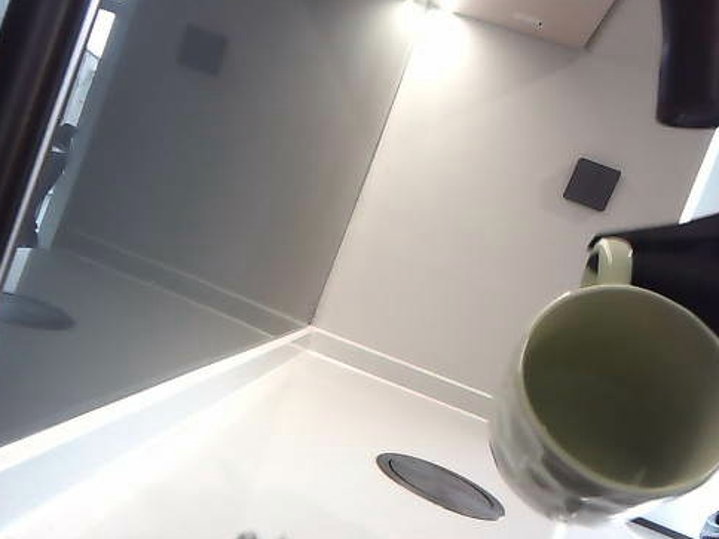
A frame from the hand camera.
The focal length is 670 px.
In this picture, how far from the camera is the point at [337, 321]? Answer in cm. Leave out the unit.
142.5
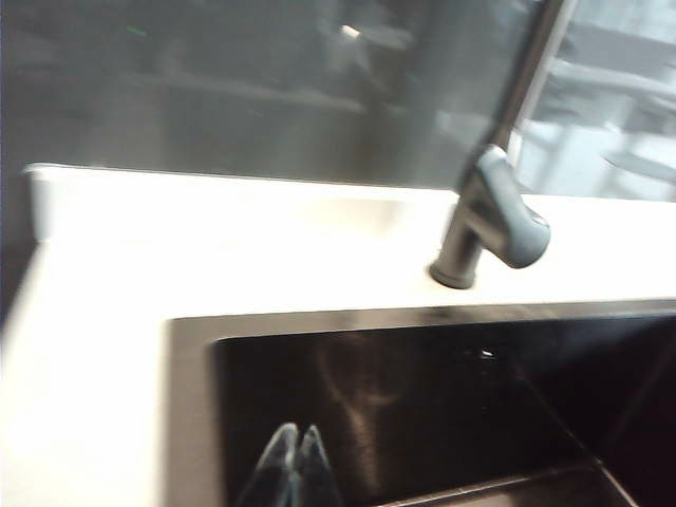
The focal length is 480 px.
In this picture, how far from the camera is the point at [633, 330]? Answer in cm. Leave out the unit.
44.3
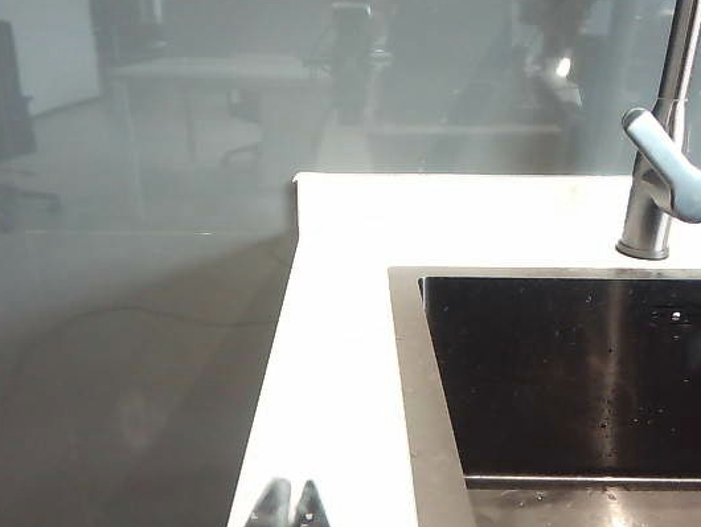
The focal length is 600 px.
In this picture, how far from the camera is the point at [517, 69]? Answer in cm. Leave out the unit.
59.4
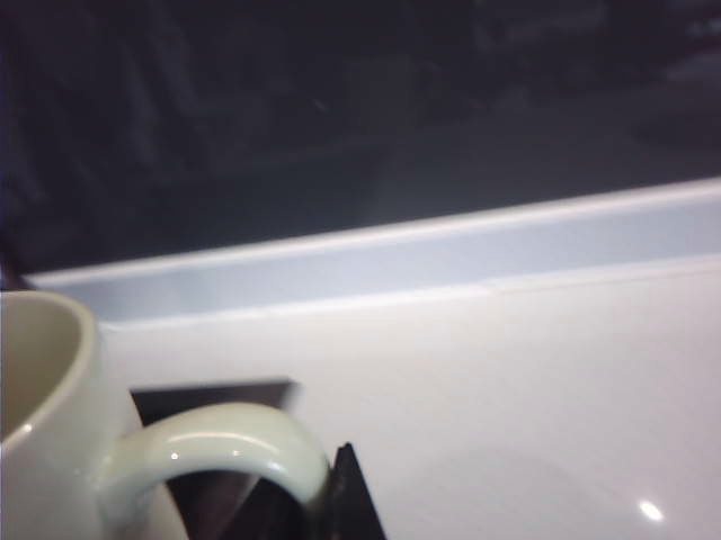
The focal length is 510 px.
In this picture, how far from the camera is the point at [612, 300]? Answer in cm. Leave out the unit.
36.1
